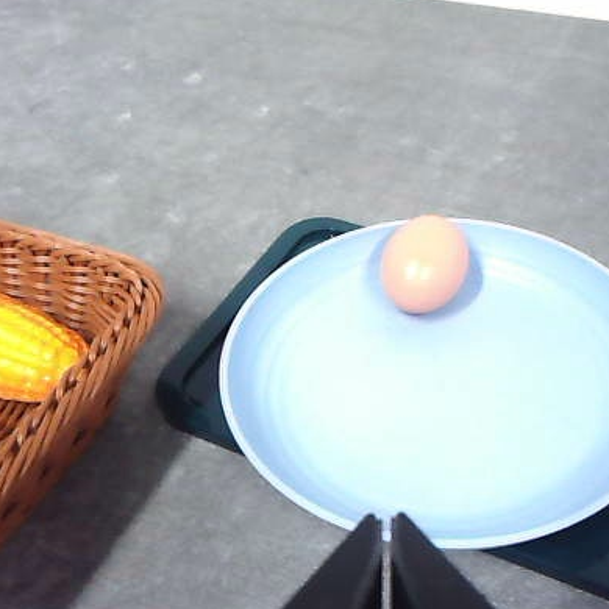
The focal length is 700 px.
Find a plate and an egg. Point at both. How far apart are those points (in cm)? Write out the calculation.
Plate: pixel (492, 417), depth ≈ 32.2 cm
Egg: pixel (423, 264), depth ≈ 34.2 cm
Offset in the image plane ≈ 7.9 cm
Depth offset = 34.2 − 32.2 = 2.0 cm
Total distance = √(offset in the image plane² + depth offset²) = √(7.9² + 2.0²) = 8.1 cm
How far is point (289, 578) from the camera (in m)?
0.28
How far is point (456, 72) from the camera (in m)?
0.55
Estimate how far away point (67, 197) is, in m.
0.46
